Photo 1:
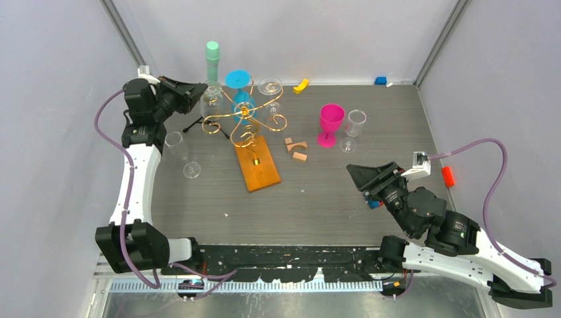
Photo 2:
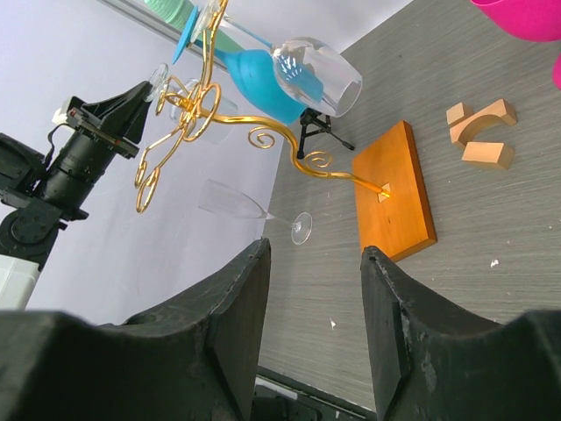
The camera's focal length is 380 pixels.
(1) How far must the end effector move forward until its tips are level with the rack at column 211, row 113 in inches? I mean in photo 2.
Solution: 11 inches.
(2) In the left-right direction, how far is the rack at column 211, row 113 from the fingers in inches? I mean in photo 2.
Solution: 5 inches left.
